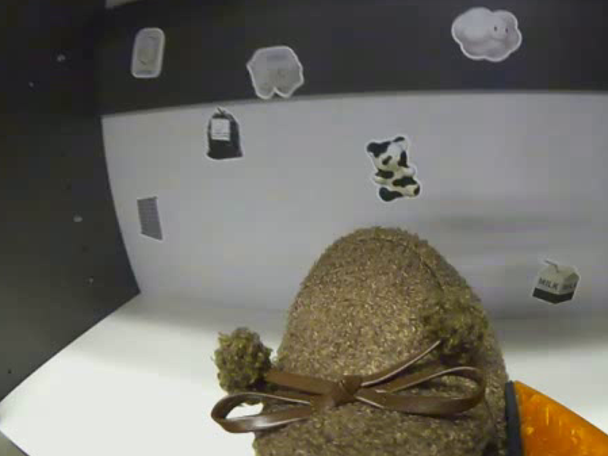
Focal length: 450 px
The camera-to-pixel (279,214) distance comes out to 37.0 centimetres.
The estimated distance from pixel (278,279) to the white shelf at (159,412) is 17.8 centimetres.
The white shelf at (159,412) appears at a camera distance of 27.9 centimetres.
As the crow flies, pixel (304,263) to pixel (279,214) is 5.2 centimetres.
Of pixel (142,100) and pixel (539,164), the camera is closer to pixel (539,164).
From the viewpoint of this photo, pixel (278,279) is 39.7 centimetres away.
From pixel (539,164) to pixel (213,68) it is 27.9 centimetres.
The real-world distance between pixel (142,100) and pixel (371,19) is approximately 22.7 centimetres.
